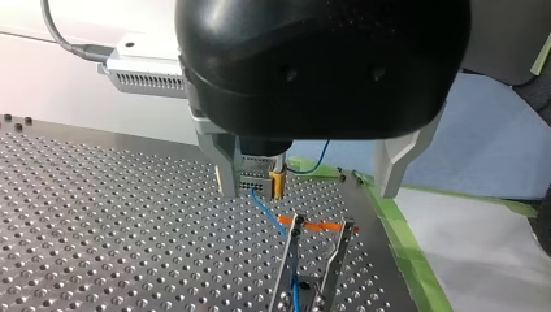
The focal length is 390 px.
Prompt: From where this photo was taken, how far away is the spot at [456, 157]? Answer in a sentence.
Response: The estimated depth of the spot at [456, 157] from the camera is 81.8 centimetres.

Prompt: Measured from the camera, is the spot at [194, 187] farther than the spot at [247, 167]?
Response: yes

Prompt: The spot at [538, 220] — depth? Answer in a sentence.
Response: From where the picture was taken, the spot at [538, 220] is about 65.3 centimetres away.

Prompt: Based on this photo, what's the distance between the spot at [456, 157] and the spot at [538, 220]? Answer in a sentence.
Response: The 3D distance between the spot at [456, 157] and the spot at [538, 220] comes to 20.7 centimetres.

